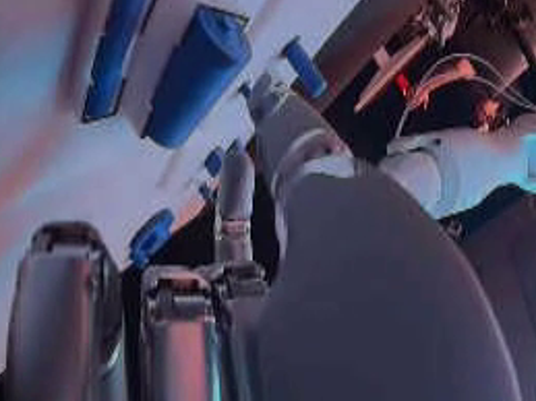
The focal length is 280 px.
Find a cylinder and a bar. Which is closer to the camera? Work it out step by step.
Cylinder: pixel (195, 75), depth ≈ 11.1 cm
Bar: pixel (118, 50), depth ≈ 8.7 cm
Comparison: 8.7 < 11.1
Closer to the camera: bar
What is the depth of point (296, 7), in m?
0.184
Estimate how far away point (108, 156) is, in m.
0.150
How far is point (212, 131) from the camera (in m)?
0.243
